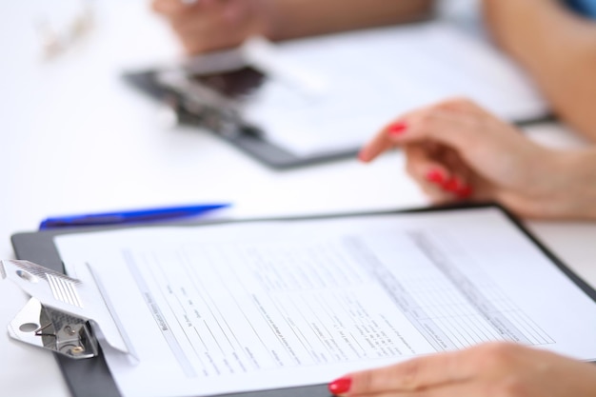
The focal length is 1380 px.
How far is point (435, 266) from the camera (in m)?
0.841
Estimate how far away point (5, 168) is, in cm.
94.8
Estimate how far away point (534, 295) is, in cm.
81.7
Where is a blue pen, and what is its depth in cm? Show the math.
Location: (129, 215)
Edge pixels: (39, 225), (228, 206)
Apparent size = sqrt((228 - 39)^2 + (225 - 206)^2) = 190 px
Physical size ≈ 12.0 cm
Depth = focal length * physical size / apparent size = 1380 * 12.0 / 190 = 87.2 cm
